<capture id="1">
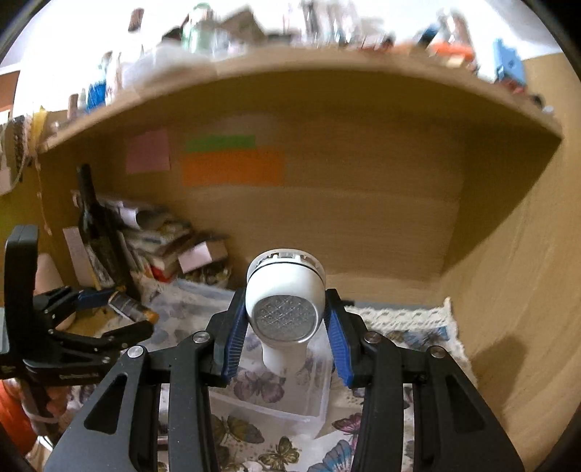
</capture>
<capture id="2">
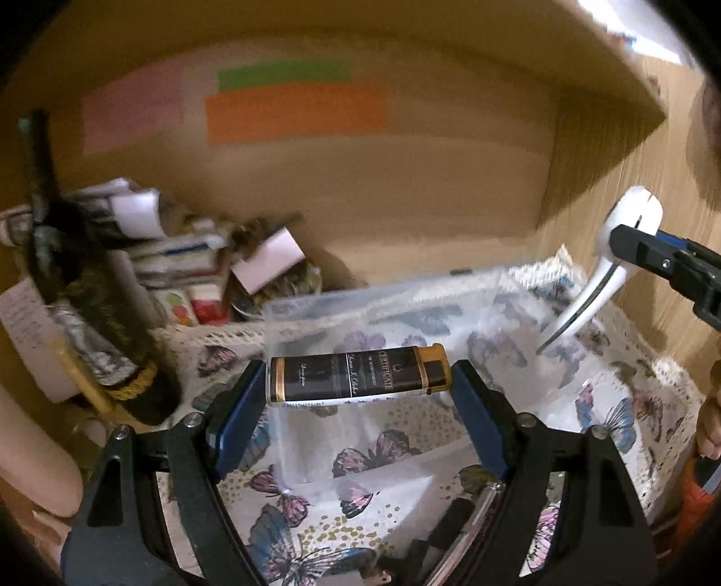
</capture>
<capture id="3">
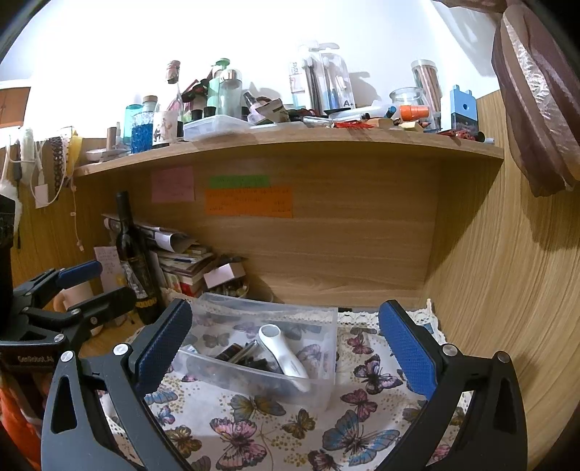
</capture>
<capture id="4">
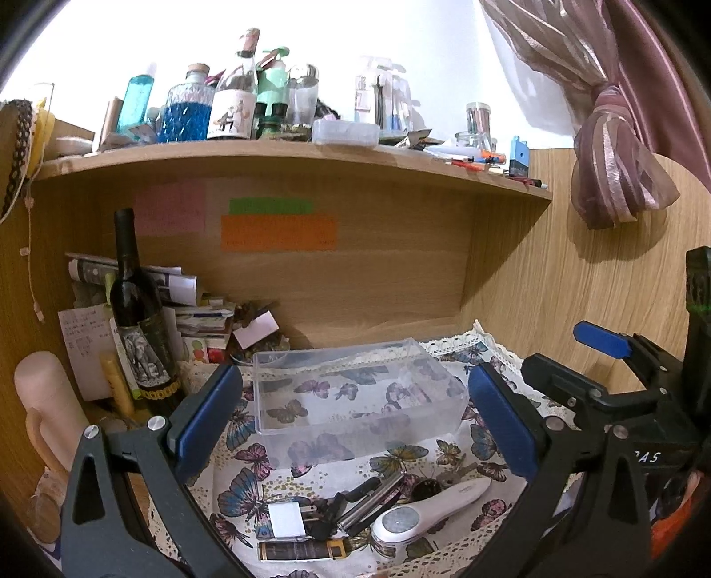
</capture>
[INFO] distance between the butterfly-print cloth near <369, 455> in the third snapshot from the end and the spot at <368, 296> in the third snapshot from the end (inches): 6
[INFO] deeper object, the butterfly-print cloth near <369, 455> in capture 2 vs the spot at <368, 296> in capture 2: spot at <368, 296> in capture 2
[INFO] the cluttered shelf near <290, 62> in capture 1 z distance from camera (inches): 4
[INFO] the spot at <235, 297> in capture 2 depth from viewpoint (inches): 11
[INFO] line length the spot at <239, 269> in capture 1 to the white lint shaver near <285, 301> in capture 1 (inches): 15
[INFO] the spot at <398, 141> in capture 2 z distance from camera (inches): 12
